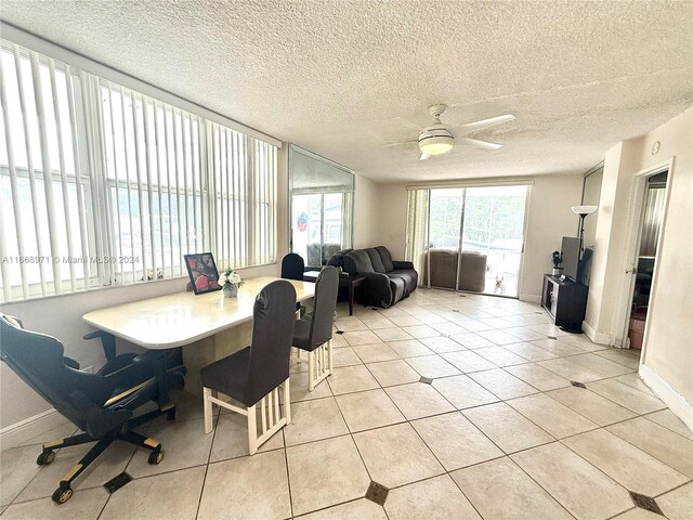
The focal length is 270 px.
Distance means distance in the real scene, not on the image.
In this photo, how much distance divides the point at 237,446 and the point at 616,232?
447 centimetres

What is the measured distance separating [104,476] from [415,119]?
3486 mm

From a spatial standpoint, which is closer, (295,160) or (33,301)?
(33,301)

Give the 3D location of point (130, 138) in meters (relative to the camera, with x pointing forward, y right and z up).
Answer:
(2.16, -1.73, 0.97)

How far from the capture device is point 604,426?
195 cm

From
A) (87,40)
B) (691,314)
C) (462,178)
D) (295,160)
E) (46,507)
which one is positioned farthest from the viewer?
(462,178)

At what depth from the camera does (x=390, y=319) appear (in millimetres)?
4234

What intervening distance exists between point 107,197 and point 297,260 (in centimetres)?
186

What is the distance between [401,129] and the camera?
9.88 feet

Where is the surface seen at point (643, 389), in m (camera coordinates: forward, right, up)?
(2.43, 2.68, -1.17)

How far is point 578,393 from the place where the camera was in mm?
2352

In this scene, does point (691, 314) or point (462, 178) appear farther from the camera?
point (462, 178)

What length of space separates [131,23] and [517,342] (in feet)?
14.9

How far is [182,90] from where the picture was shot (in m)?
2.28

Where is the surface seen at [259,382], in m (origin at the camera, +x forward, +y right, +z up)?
(1.57, -0.51, -0.72)

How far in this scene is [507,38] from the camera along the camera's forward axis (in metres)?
1.54

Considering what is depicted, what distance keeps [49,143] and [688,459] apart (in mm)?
4520

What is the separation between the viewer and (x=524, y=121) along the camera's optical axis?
2.69 metres

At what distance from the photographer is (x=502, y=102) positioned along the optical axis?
2.29m

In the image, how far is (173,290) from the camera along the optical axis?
2494 mm

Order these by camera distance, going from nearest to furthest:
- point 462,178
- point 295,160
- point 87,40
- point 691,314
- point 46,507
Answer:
point 46,507, point 87,40, point 691,314, point 295,160, point 462,178

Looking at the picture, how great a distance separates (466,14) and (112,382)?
8.58 ft

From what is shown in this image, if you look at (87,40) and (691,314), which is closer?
(87,40)
